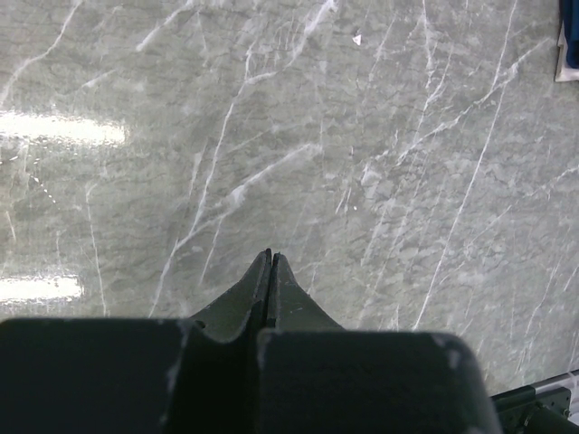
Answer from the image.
The surface at column 270, row 173 closer than 64 centimetres to the lens? True or false? True.
In this picture, how far from the camera is the surface at column 411, row 253? (in cm) That's 39.0 centimetres.
camera to the surface at column 237, row 41 distance pls
(in cm) That's 28.5 centimetres.
What distance separates the surface at column 525, row 407 from the camera? (in cm) It's about 50.0 centimetres away.
Looking at this photo, what's the depth of the surface at column 234, row 415? (in cm) Roughly 6.3 centimetres from the viewpoint.
Report the depth value at the surface at column 270, row 178. (in cm) It's about 31.0 centimetres away.
